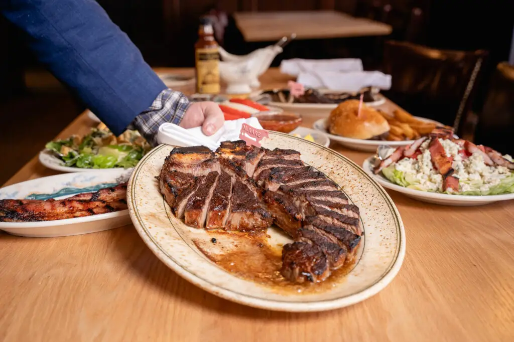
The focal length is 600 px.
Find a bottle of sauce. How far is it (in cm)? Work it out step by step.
Pixel: (207, 59)
Edge pixels: (205, 18), (208, 93)
Apparent size = √((208 - 205)² + (93 - 18)²) = 75 px
Real size ≈ 19.2 cm
Depth = focal length × real size / apparent size = 600 × 19.2 / 75 = 153.6 cm
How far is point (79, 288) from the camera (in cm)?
74.9
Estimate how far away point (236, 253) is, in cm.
77.2
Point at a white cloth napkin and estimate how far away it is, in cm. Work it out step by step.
Pixel: (199, 136)
Edge pixels: (157, 138), (261, 128)
Apparent size = √((261 - 157)² + (138 - 128)²) = 104 px
Real size ≈ 16.7 cm
Depth = focal length × real size / apparent size = 600 × 16.7 / 104 = 96.3 cm
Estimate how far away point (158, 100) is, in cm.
106.8
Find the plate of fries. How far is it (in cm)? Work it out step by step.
Pixel: (397, 131)
Edge pixels: (314, 129), (446, 126)
Apparent size = √((446 - 314)² + (129 - 126)²) = 132 px
Real size ≈ 26.2 cm
Depth = focal length × real size / apparent size = 600 × 26.2 / 132 = 119.1 cm
